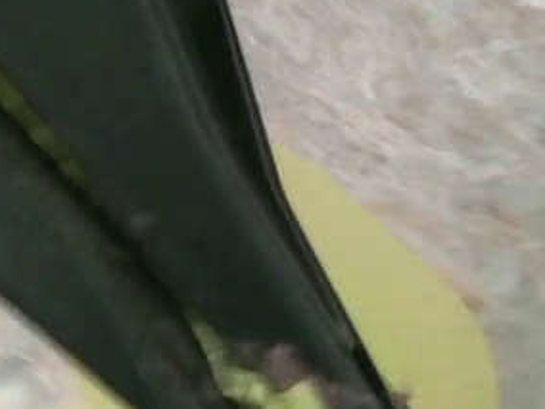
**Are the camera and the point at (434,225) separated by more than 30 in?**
no

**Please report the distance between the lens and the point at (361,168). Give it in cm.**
Somewhere near 43.4 cm.

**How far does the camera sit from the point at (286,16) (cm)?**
It's roughly 52.0 cm from the lens.

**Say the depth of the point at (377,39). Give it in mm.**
Looks like 498 mm.

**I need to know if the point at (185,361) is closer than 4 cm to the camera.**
no

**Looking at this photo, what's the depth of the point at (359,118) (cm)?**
Looks like 45.7 cm.

